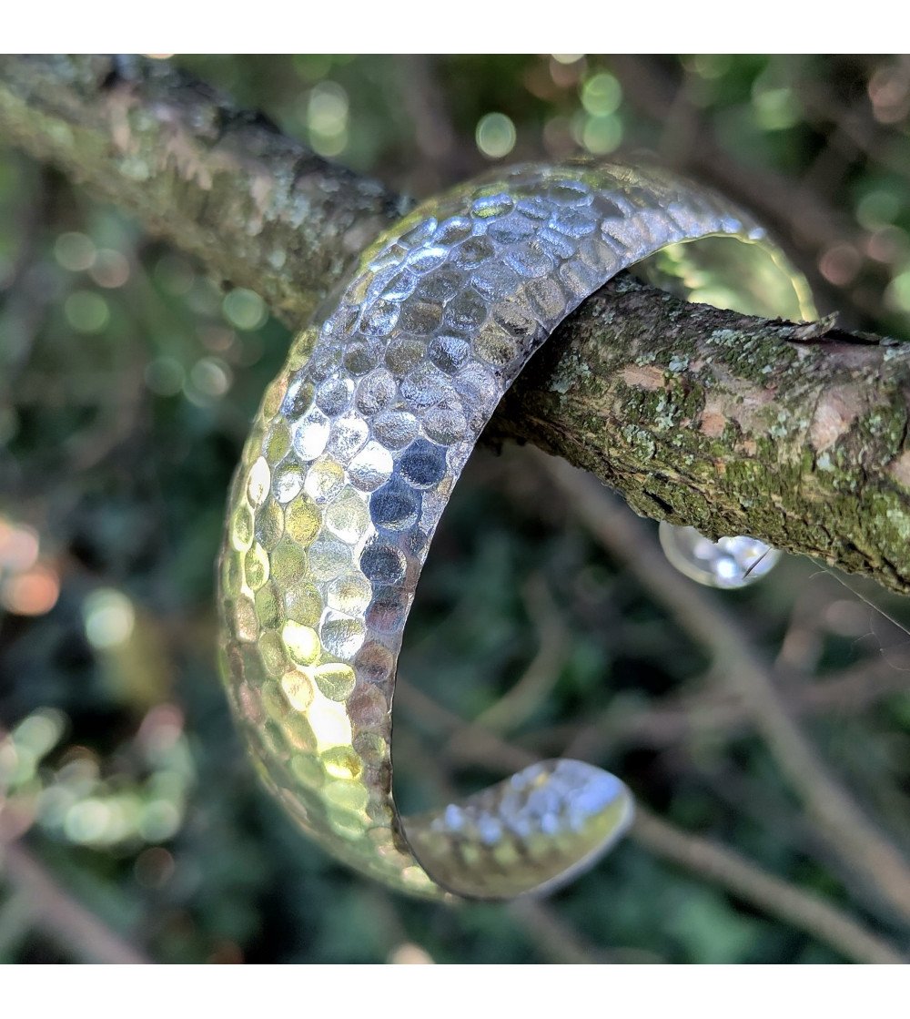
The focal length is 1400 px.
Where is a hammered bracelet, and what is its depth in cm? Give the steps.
Location: (392, 499)
Endpoints: (336, 856), (504, 173)
Apparent size = sqrt((504 - 336)**2 + (856 - 173)**2) = 703 px
Real size ~ 5.7 cm
Depth = focal length * real size / apparent size = 1400 * 5.7 / 703 = 11.4 cm
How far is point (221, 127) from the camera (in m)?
0.146
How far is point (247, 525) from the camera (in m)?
0.116
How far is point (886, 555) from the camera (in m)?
0.100
